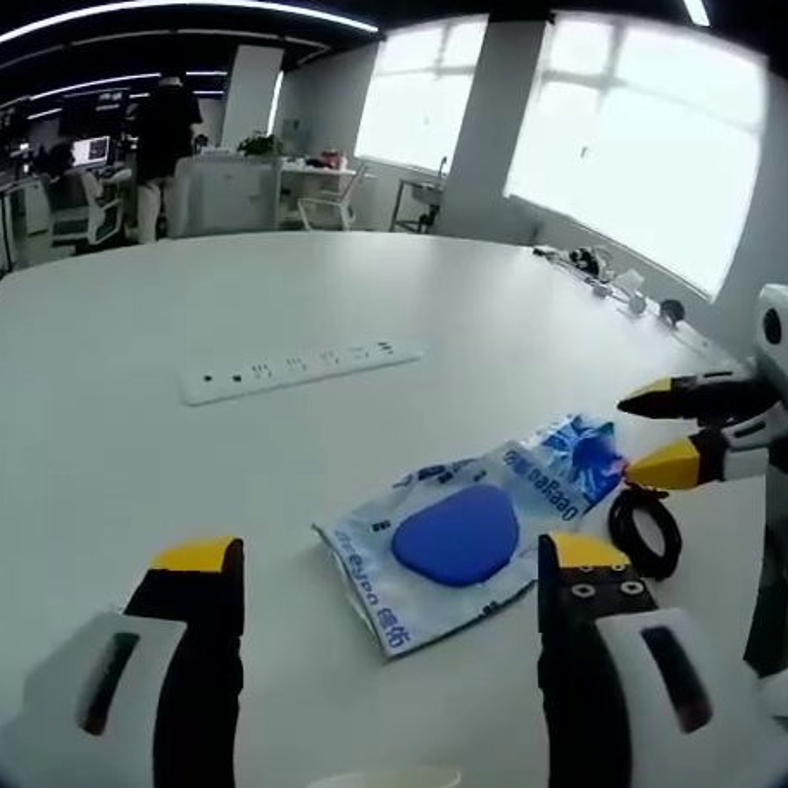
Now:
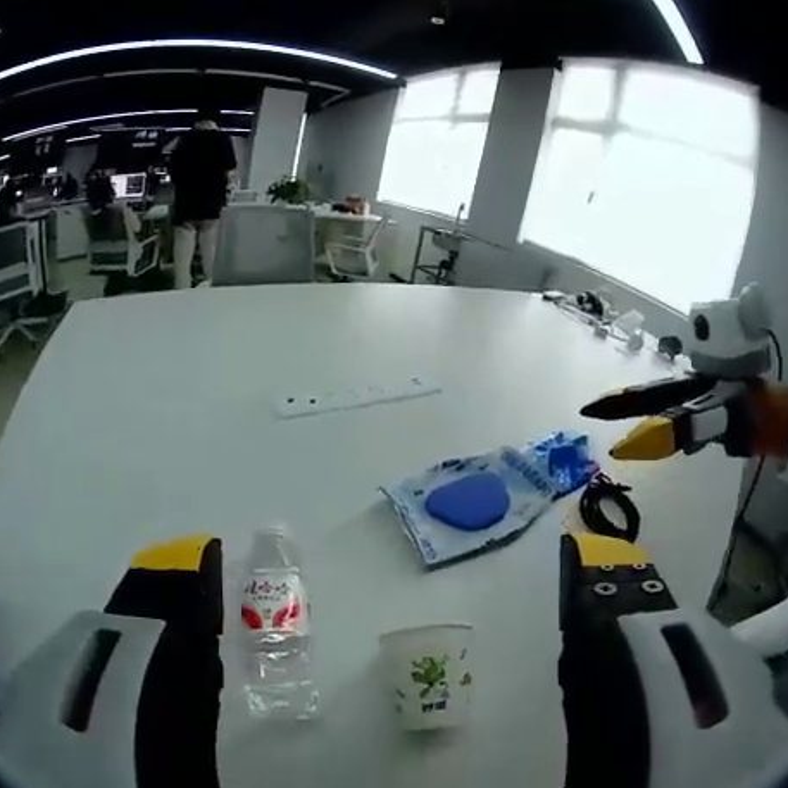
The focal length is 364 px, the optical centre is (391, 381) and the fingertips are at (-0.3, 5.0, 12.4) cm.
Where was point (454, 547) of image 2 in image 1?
[434, 620]
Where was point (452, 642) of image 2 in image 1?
out of view
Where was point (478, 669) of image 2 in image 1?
out of view
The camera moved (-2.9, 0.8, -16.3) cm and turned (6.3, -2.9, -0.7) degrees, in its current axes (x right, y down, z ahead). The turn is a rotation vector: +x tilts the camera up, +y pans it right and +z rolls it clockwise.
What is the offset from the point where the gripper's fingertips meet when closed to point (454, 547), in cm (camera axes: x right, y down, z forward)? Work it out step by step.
In image 1: (434, 620)
Lens distortion: too large to triangulate
Depth ≈ 34.5 cm
Right of the camera ≈ 6.5 cm
Down from the camera ≈ 17.1 cm
Offset = (right, down, depth) - fingertips = (6.5, 17.1, 34.5) - (-0.3, 5.0, 12.4) = (6.8, 12.1, 22.1) cm
Between the fingers? no
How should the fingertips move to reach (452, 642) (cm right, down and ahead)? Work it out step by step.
In image 1: out of view, so can't triangulate
Depth ≈ 20.6 cm
Right of the camera ≈ 4.3 cm
Down from the camera ≈ 18.4 cm
Offset = (right, down, depth) - fingertips = (4.3, 18.4, 20.6) - (-0.3, 5.0, 12.4) = (4.6, 13.4, 8.2) cm
Between the fingers? no
